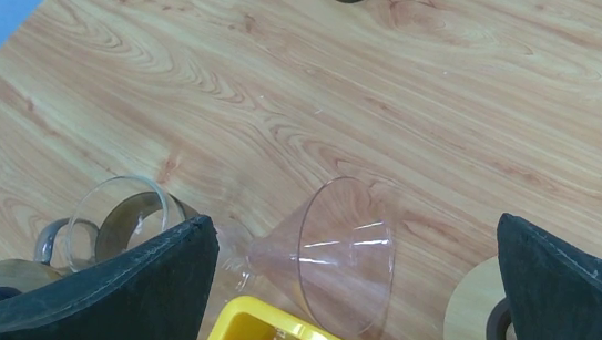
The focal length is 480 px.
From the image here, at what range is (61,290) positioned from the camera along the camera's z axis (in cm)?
9.4

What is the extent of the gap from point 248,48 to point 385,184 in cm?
21.9

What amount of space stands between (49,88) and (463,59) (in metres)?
0.465

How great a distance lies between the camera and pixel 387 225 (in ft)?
1.305

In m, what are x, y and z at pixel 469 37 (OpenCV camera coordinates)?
(0.163, -0.128, 0.441)

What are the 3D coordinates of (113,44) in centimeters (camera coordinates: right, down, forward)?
(-21.4, -14.5, 57.8)

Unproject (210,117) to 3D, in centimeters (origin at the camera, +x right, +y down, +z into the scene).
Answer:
(-9.0, -5.3, 49.7)

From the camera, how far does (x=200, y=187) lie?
1.538 ft

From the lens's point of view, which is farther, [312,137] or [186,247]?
[312,137]

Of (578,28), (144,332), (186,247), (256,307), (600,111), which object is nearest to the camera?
(144,332)

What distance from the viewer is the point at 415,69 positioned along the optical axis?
0.446 meters

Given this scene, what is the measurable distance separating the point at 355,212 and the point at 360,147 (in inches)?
2.41

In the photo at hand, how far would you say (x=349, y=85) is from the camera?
46.2cm

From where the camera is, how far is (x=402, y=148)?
42.0 centimetres

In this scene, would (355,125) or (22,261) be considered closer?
(22,261)

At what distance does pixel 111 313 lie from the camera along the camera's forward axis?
92 millimetres

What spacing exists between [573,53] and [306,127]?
0.255m

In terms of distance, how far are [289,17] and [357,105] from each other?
0.139m

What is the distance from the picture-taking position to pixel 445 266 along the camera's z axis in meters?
0.370

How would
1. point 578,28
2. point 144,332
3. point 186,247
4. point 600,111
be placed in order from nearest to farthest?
point 144,332
point 186,247
point 600,111
point 578,28

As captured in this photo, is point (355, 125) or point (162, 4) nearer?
point (355, 125)

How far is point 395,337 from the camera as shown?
14.27 inches

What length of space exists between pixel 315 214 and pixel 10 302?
1.118 ft
